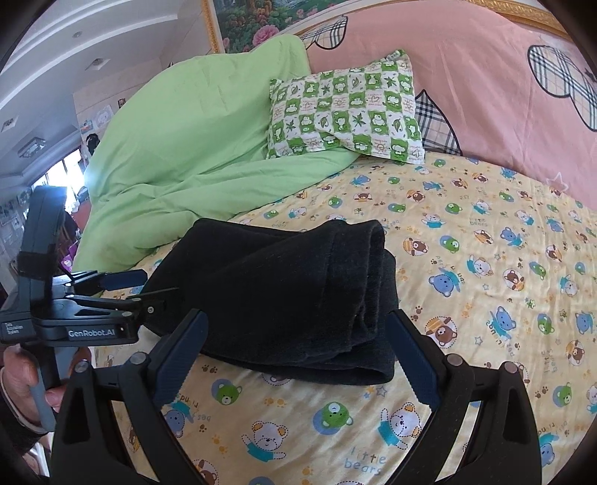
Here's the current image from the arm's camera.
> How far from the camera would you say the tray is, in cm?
Not in this picture
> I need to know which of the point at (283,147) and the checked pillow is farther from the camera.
The point at (283,147)
